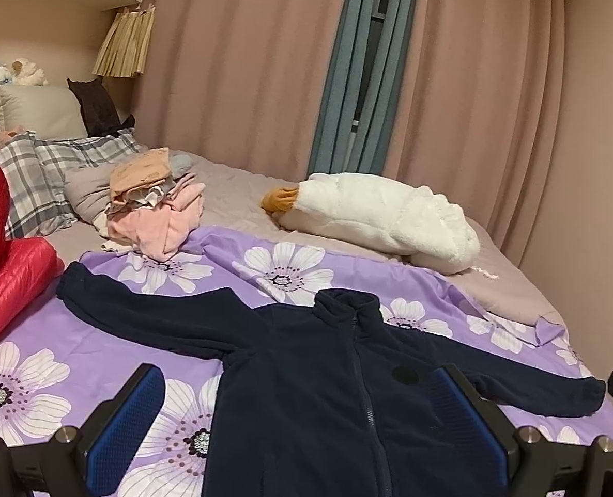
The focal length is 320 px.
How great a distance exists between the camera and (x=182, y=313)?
0.508 meters

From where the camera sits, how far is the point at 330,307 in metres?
0.601

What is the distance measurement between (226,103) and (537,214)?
1.594 meters

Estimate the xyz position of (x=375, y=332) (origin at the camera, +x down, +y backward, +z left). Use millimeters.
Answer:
(155, -567, -129)

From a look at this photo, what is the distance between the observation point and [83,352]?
386 mm

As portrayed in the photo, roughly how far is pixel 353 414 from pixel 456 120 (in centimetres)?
130.6

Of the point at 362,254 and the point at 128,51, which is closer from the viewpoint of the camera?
the point at 362,254

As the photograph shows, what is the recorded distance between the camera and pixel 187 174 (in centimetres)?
84.6

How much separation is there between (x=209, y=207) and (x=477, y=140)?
1167 mm

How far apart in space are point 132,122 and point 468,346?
1539 millimetres

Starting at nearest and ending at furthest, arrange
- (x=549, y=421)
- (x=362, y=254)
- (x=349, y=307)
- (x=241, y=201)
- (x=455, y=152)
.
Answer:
(x=549, y=421)
(x=349, y=307)
(x=362, y=254)
(x=241, y=201)
(x=455, y=152)

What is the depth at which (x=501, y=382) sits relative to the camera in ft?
1.508

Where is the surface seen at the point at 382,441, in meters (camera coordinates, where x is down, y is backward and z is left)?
(0.249, -0.350, -0.102)

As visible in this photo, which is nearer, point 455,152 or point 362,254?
point 362,254

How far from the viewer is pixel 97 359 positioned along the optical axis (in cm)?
38.1

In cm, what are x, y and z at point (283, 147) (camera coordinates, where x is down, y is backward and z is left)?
(-46.3, -139.4, 10.2)

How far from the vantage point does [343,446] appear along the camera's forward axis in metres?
0.334

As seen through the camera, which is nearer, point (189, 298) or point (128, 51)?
point (189, 298)

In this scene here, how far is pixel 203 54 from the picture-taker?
1223 mm

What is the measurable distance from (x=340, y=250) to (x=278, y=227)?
20.5 cm

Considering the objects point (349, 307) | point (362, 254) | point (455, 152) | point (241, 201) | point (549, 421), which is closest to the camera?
point (549, 421)

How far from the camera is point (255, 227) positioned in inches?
33.44

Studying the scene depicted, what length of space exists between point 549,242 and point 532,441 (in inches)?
61.26
